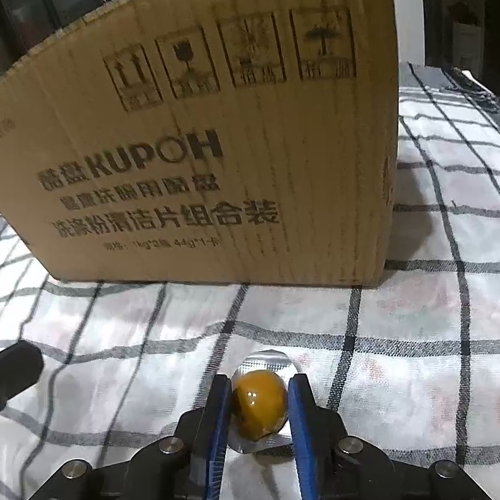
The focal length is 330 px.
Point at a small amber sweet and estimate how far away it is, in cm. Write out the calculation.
Location: (258, 393)
Endpoints: (260, 369), (260, 438)
Size in the image = 438 - 369 = 69 px
Actual size ≈ 2.7 cm
Distance from the camera = focal length * actual size / size in the image = 330 * 2.7 / 69 = 12.9 cm
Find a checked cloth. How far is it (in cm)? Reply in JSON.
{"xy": [498, 350], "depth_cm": 12.8}
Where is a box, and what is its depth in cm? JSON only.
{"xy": [208, 127], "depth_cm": 10.2}
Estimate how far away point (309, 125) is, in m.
0.096
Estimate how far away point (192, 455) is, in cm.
7.7
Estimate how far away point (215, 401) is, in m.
0.104
